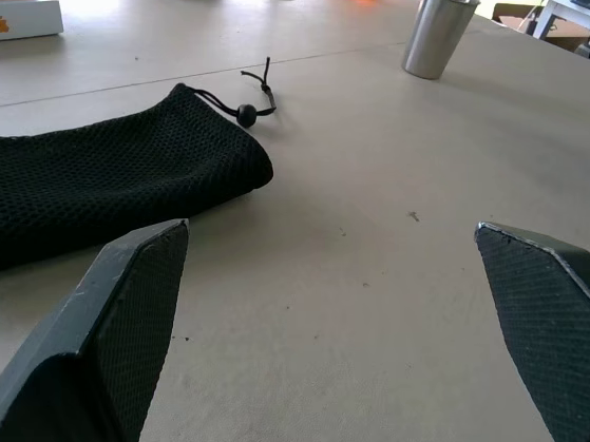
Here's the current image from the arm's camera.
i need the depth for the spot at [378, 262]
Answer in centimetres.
Depth: 23.4 centimetres.

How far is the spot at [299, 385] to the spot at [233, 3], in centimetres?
Just about 51.0 centimetres.

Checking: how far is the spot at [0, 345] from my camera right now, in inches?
It's 6.2 inches away.

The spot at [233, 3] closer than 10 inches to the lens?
No.

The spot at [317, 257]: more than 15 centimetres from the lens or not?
Yes.

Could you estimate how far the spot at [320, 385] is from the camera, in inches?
Approximately 6.9 inches.

